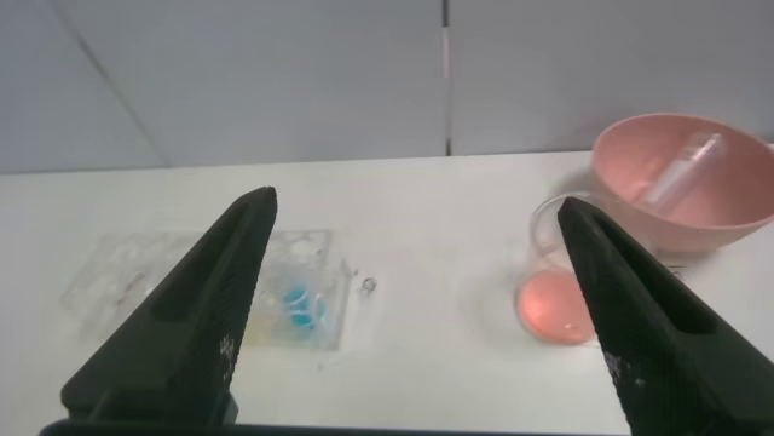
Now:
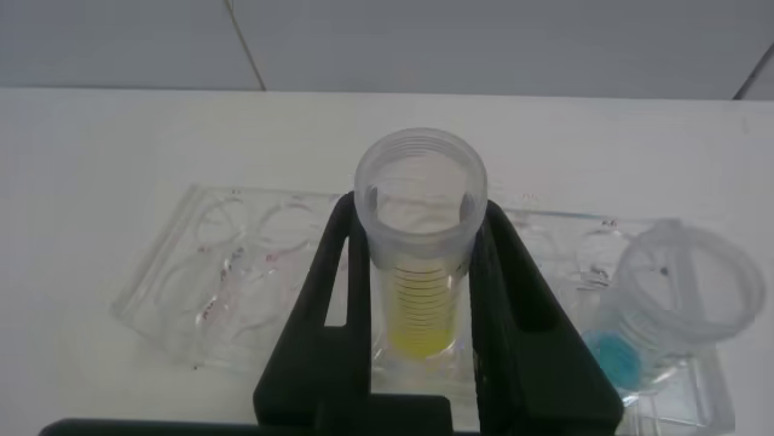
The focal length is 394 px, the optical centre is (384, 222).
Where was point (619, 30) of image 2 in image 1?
[355, 123]
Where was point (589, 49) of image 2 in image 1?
[344, 133]
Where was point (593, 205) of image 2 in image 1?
[343, 225]
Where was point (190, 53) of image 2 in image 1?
[107, 151]
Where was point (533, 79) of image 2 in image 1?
[323, 152]
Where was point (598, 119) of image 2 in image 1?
[360, 173]
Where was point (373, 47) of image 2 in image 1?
[222, 141]
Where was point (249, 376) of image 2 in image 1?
hidden
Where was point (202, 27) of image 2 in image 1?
[112, 135]
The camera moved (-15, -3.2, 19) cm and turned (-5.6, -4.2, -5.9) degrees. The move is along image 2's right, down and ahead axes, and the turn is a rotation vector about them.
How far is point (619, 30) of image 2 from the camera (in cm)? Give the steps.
In image 1: (355, 123)
Lens distortion: small
With the camera's turn undone = (355, 123) rotated by (5.6, 4.2, 5.9) degrees = (396, 80)
Disparity in x = 396 − 619 = -223 px
Pixels from centre = 396 − 384 = 12 px
Depth = (focal length × move right − pixels from centre × move ahead) / disparity = (394 × (-15) − 12 × 19) / (-223) = (-5910 − 228) / (-223) = -6138 / (-223) = 27.5 cm
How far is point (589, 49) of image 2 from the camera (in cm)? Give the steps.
In image 1: (344, 133)
Lens distortion: small
With the camera's turn undone = (344, 133) rotated by (5.6, 4.2, 5.9) degrees = (384, 90)
Disparity in x = 384 − 589 = -205 px
Pixels from centre = 384 − 384 = 0 px
Depth = (focal length × move right − pixels from centre × move ahead) / disparity = (394 × (-15) − 0 × 19) / (-205) = (-5910 − 0) / (-205) = -5910 / (-205) = 28.8 cm
